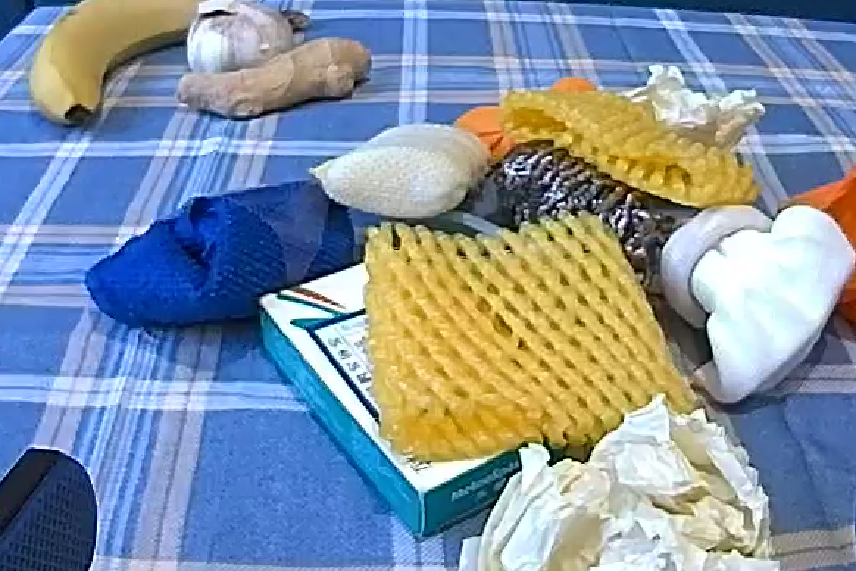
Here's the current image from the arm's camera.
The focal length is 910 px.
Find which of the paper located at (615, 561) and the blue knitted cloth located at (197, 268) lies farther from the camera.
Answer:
The blue knitted cloth is farther.
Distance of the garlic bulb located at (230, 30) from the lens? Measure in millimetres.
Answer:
Around 425 mm.
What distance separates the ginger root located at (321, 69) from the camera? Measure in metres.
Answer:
Looks like 0.419 m.
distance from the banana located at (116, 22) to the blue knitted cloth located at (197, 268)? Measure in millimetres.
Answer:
I get 231 mm.
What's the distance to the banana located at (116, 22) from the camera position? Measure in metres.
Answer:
Roughly 0.440 m from the viewpoint.
